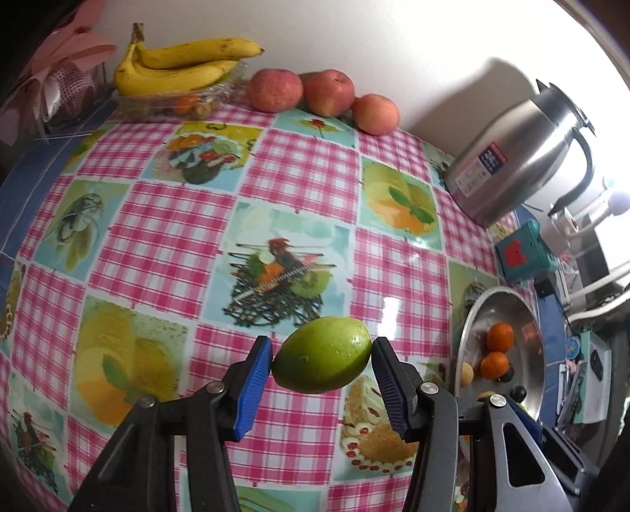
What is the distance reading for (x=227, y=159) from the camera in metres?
0.23

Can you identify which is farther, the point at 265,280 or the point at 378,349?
the point at 265,280

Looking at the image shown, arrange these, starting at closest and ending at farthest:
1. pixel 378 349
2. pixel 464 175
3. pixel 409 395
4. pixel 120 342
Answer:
1. pixel 409 395
2. pixel 378 349
3. pixel 120 342
4. pixel 464 175

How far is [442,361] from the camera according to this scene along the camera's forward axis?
0.720ft

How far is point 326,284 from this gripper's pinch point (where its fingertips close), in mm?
88

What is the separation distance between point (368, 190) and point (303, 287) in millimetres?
145

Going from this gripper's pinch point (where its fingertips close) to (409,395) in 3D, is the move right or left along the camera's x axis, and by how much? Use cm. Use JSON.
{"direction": "right", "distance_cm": 3.0}

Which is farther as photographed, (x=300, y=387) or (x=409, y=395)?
(x=300, y=387)

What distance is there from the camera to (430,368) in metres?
0.21

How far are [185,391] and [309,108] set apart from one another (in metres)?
0.39

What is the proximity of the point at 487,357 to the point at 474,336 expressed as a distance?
1.25 inches

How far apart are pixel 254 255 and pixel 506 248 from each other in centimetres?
36.6

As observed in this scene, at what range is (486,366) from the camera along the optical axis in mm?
212

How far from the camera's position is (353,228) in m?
0.24

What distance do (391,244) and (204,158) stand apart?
0.23 metres

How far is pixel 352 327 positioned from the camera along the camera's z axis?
0.11 meters

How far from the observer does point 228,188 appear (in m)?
0.22

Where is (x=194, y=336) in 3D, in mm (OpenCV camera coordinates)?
(-97, 46, 168)

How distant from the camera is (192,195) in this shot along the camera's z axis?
0.676ft

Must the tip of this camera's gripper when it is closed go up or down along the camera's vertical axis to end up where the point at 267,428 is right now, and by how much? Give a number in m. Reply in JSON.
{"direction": "down", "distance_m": 0.082}

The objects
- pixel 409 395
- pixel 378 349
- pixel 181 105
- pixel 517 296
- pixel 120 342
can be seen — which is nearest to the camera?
pixel 409 395

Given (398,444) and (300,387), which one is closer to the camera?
(300,387)

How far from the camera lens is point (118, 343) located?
0.14 meters

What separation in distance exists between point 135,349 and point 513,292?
0.42m

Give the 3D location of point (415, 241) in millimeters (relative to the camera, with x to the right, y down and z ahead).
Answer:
(111, -42, 263)

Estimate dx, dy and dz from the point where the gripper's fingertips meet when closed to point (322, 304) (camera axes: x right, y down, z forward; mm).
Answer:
(3, -12, 76)

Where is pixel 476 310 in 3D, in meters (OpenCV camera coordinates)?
(0.164, 0.035, 0.213)
